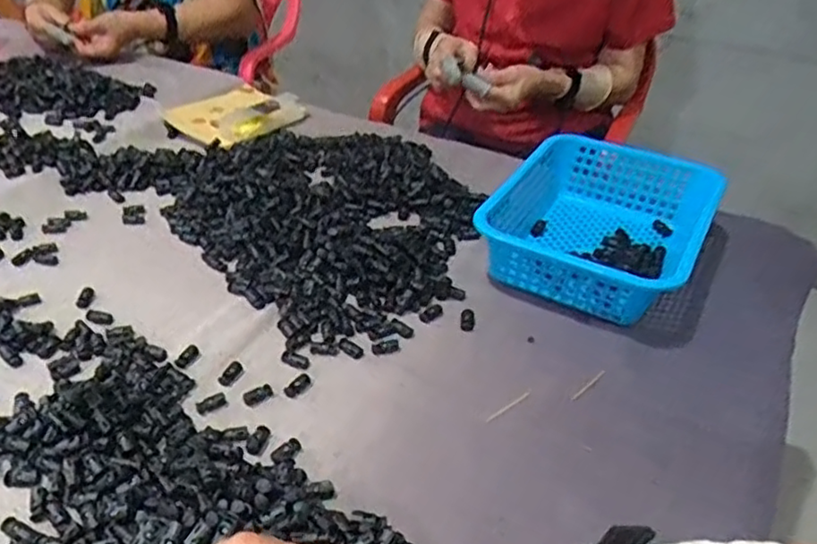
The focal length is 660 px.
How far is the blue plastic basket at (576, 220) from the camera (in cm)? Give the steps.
Edges: (482, 203), (691, 276)
True size ≈ 25.7 cm
Apparent size = √((691 − 482)² + (276 − 203)²) = 221 px
Depth = focal length × true size / apparent size = 660 × 25.7 / 221 = 76.8 cm
